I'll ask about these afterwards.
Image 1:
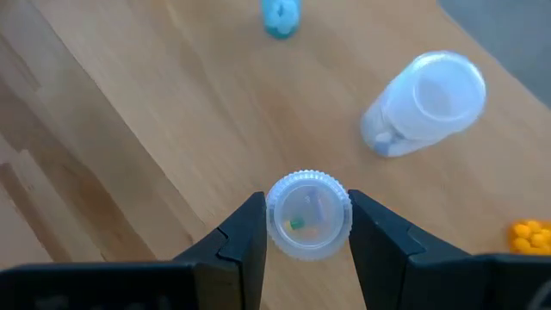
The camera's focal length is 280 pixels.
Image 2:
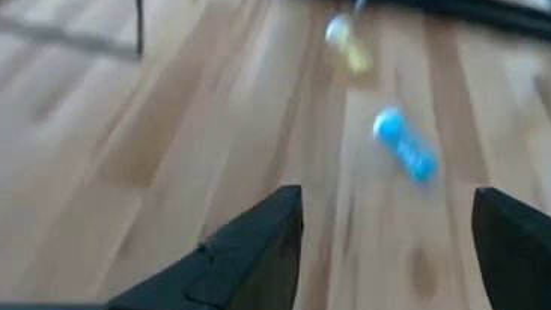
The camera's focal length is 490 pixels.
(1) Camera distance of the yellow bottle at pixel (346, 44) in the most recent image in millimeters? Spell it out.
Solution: Five hundred six millimetres.
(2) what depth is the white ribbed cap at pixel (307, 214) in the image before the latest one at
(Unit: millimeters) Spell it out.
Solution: Ninety-nine millimetres.
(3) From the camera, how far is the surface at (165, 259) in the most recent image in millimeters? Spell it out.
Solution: Three hundred twenty millimetres.
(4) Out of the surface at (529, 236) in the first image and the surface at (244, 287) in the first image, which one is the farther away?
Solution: The surface at (529, 236) in the first image.
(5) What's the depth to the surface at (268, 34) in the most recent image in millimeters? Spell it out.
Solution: Five hundred twenty-two millimetres.
